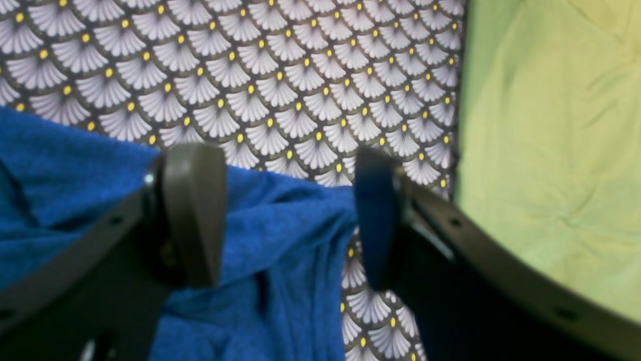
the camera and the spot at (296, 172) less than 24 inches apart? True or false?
true
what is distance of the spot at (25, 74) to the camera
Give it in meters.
0.198
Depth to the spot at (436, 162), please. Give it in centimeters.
30.8
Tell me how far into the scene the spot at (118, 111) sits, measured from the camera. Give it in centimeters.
21.6
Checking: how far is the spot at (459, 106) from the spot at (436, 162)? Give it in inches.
2.5
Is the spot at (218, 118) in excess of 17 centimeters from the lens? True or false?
true
